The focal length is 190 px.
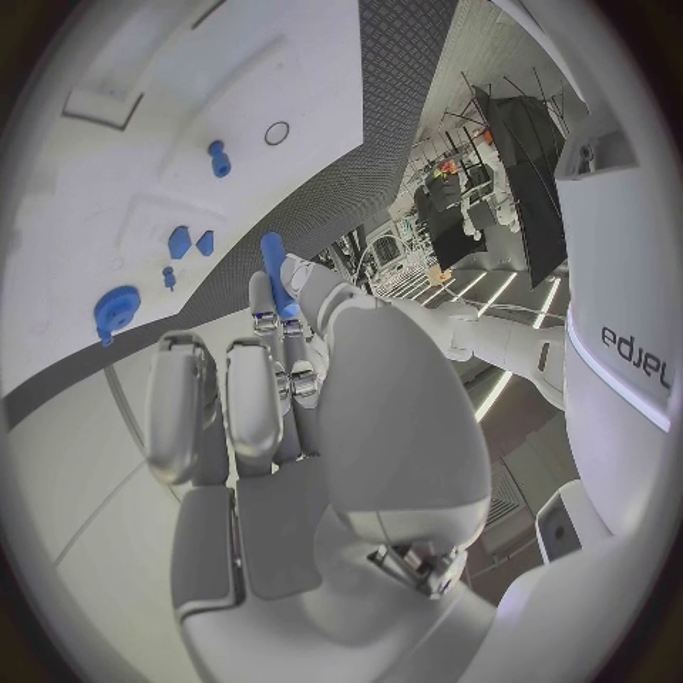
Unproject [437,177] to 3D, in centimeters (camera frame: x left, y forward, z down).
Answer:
(-82.4, 120.8, -105.9)

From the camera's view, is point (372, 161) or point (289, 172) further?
point (372, 161)

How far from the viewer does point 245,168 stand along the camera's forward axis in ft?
0.442

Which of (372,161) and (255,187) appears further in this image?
(372,161)

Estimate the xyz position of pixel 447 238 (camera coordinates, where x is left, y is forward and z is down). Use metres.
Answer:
(-1.544, 2.245, -1.136)

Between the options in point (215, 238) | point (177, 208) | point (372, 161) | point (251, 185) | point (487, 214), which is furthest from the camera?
point (487, 214)

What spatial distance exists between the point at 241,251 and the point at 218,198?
0.147m

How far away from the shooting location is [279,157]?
0.147m

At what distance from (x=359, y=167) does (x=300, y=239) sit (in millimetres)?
197

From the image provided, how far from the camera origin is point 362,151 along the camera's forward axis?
0.210 meters

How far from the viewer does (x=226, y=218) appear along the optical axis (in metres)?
0.182

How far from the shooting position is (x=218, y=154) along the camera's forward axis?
0.314 feet

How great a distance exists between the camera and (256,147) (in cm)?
12.0

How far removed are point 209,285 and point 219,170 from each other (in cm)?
26.8

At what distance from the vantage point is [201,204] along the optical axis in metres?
0.136

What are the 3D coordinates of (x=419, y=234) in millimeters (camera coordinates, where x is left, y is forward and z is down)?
(-1470, 2999, -1508)

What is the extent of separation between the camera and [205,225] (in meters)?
0.165

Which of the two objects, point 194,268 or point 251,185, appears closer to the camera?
point 251,185

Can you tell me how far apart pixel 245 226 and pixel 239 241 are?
0.121ft

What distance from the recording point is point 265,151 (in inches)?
5.14

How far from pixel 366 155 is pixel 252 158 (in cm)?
17.3

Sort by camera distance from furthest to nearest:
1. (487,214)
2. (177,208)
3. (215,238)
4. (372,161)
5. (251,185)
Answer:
(487,214), (372,161), (215,238), (251,185), (177,208)
